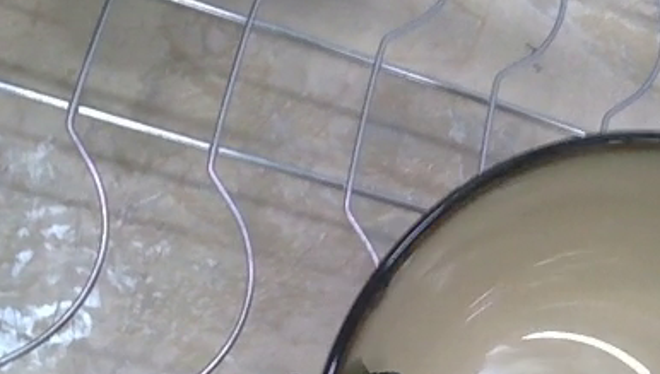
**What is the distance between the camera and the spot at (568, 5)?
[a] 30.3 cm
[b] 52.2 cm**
a

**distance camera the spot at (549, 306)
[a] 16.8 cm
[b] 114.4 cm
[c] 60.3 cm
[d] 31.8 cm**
a

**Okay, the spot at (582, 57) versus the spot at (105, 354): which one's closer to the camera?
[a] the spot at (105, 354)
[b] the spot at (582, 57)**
a

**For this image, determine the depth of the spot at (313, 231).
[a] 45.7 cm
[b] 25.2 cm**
b

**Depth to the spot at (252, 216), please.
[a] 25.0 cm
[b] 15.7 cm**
a

